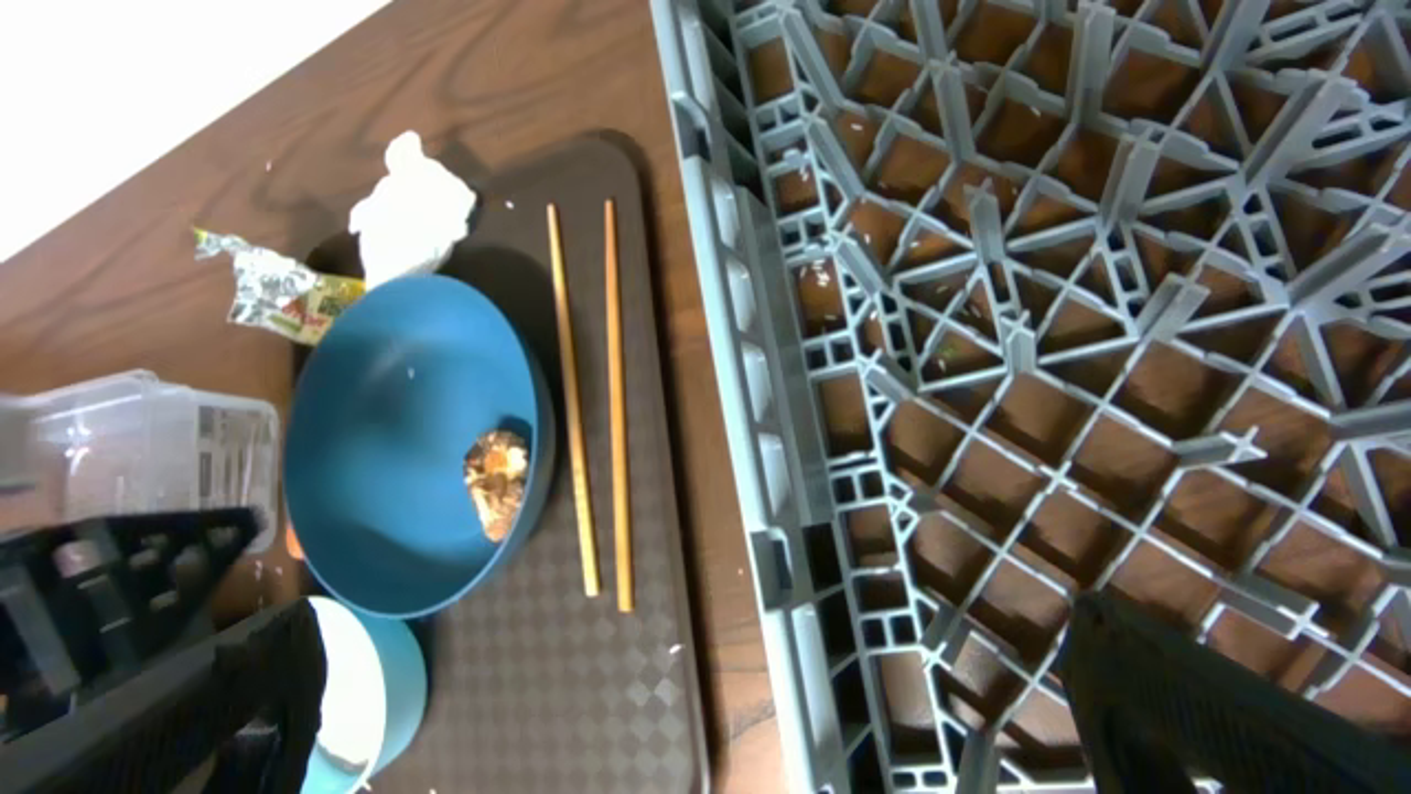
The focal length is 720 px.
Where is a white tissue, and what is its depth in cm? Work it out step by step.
Pixel: (408, 219)
Edges: (373, 192), (442, 264)
Size in the image = √((442 - 373)² + (264 - 192)²) = 100 px
Real size ≈ 6.5 cm
Depth = focal length · real size / size in the image = 720 · 6.5 / 100 = 46.8 cm
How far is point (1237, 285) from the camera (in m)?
0.29
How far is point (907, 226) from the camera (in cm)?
34.4
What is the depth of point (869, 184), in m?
0.36
